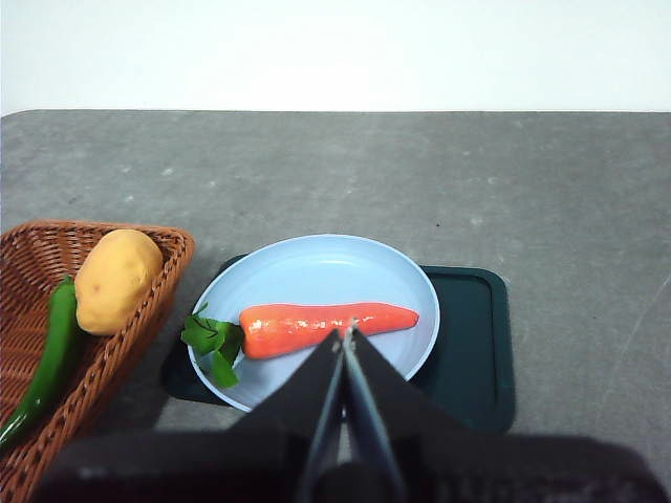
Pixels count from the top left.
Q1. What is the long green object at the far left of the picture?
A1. A green pepper

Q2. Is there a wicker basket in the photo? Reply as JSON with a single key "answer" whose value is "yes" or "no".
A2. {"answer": "yes"}

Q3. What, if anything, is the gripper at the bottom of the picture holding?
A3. Nothing

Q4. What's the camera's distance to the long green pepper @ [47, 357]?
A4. Around 34.5 centimetres

